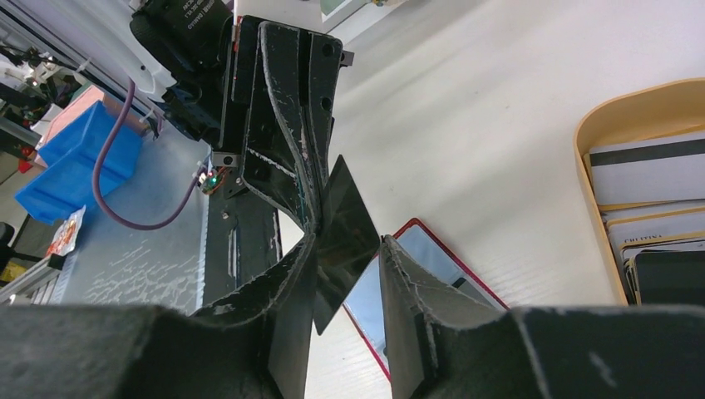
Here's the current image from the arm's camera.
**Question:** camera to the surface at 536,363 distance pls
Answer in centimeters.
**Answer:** It's about 3.1 centimeters away.

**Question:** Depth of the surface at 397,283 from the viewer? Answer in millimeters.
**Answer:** Somewhere near 92 millimeters.

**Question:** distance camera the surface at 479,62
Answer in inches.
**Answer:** It's roughly 15.9 inches from the lens.

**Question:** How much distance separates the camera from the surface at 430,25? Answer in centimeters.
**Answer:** I'd say 49.0 centimeters.

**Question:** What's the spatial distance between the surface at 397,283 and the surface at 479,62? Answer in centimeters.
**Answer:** approx 38.3 centimeters

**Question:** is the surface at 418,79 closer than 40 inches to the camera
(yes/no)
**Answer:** yes

